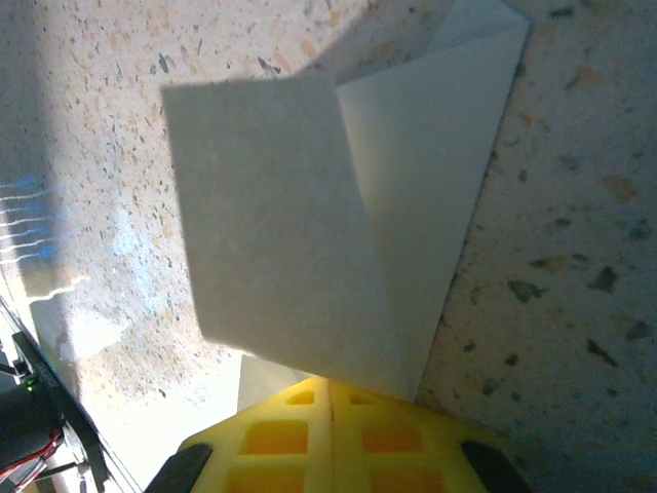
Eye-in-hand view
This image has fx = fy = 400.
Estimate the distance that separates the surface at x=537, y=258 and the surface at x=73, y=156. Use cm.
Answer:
17.9 centimeters
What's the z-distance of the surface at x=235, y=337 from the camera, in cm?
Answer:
11.3 centimeters
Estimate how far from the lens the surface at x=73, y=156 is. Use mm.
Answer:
165 millimeters
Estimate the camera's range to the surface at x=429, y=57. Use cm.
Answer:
5.6 centimeters
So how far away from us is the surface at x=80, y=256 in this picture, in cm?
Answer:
20.0 centimeters
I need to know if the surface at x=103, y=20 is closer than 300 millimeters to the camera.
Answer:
Yes
